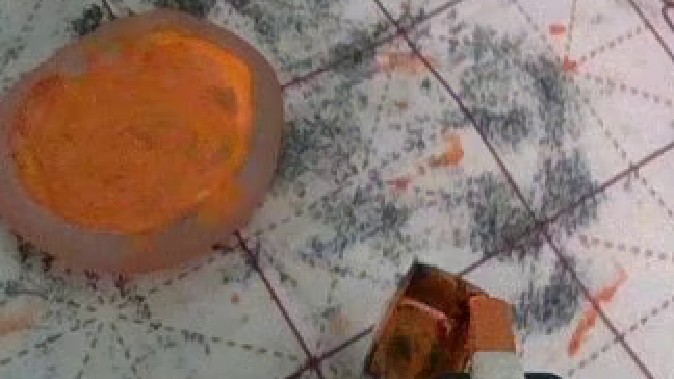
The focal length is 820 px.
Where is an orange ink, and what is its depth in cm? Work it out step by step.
Pixel: (127, 146)
Edge pixels: (16, 161), (253, 109)
Span in the image = √((253 − 16)² + (161 − 109)²) = 243 px
Physical span ≈ 8.0 cm
Depth = focal length × physical span ÷ span in the image = 820 × 8.0 ÷ 243 = 27.0 cm
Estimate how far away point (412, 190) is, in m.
0.307
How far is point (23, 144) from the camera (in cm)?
27.6
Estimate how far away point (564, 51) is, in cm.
34.9
